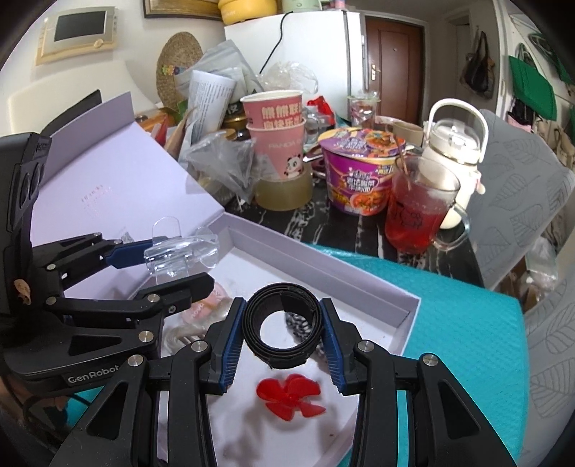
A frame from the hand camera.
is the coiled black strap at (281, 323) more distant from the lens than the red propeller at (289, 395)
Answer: Yes
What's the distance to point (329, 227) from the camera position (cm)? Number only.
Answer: 31.1
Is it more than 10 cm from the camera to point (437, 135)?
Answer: Yes
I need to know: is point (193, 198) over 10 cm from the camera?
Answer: Yes
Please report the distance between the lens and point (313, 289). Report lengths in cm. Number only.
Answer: 22.2
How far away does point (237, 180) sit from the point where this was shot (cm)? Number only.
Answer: 27.3
